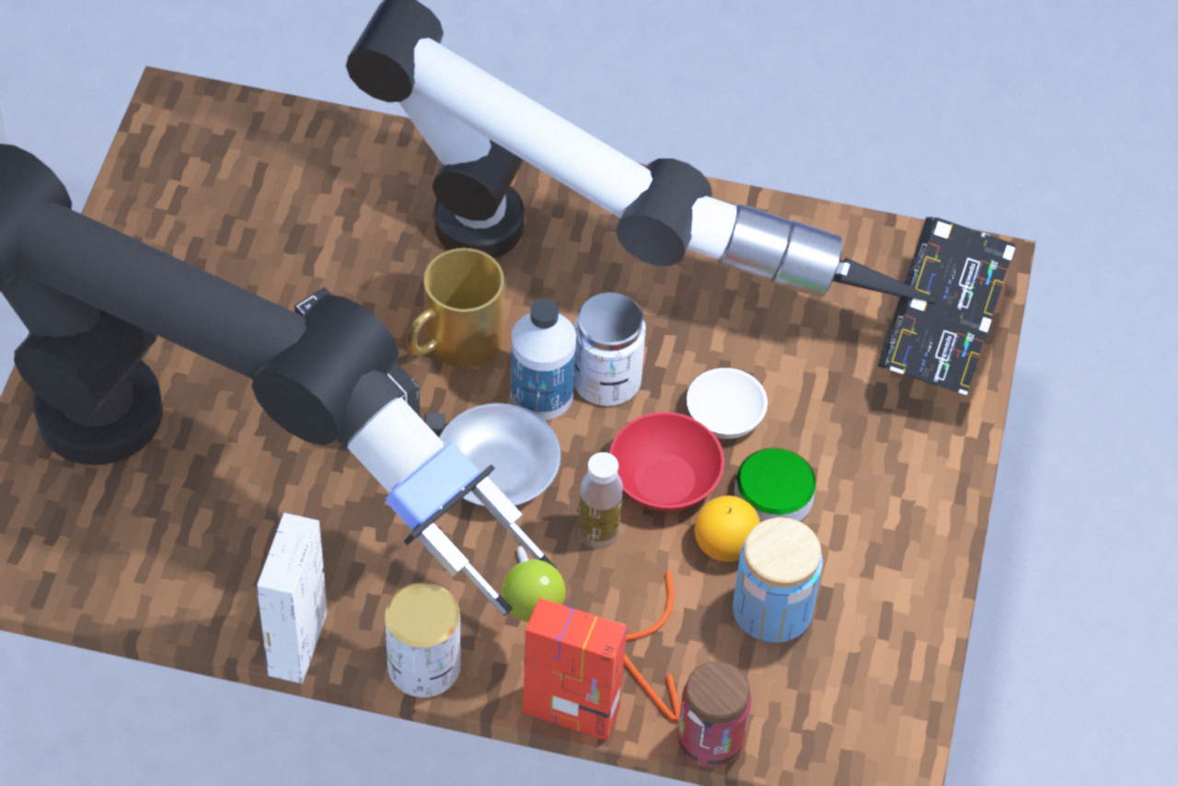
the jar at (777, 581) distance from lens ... 266 centimeters
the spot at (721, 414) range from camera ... 292 centimeters
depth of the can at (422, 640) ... 263 centimeters
